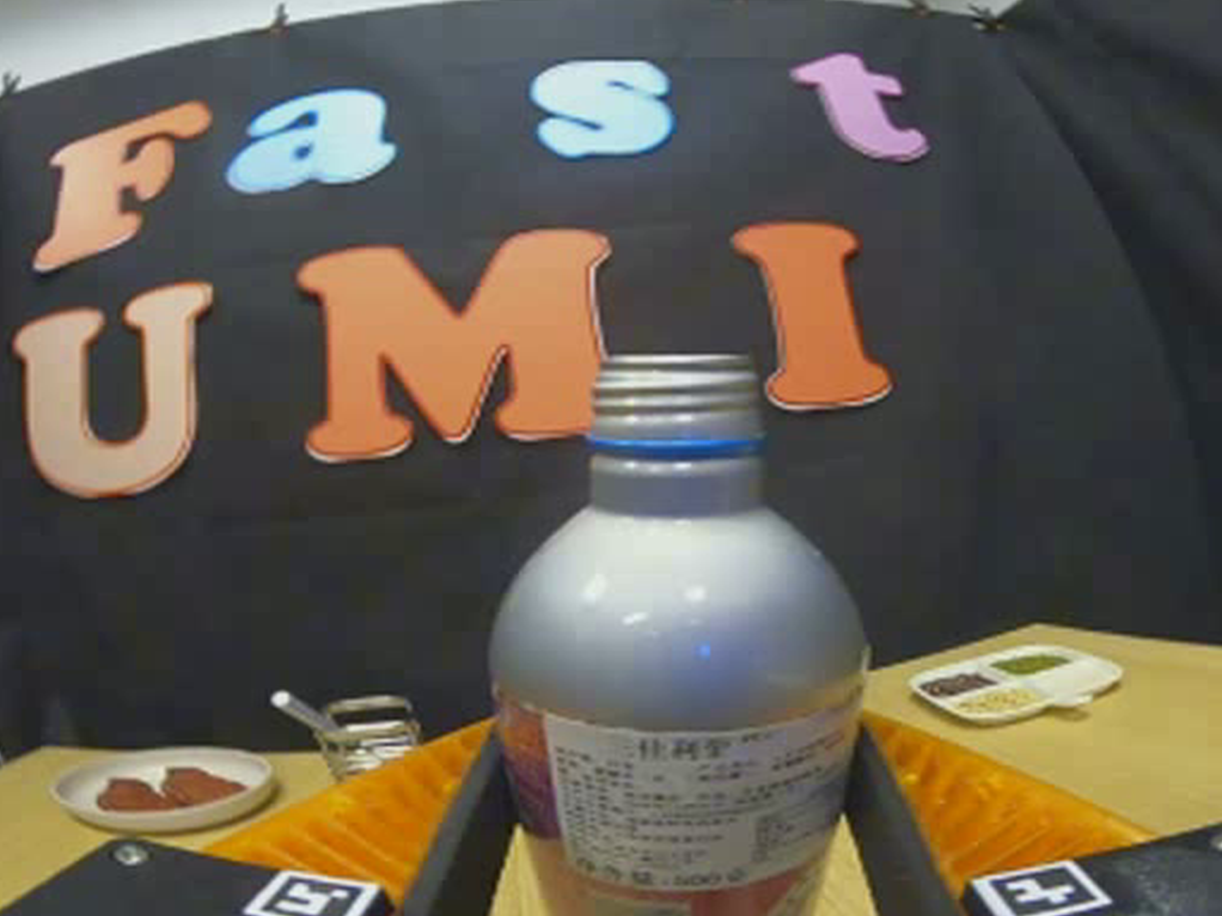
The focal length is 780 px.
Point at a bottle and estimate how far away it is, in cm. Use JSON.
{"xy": [682, 639], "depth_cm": 10.9}
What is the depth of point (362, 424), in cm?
89.6
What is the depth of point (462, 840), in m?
0.101
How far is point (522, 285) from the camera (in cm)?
95.7
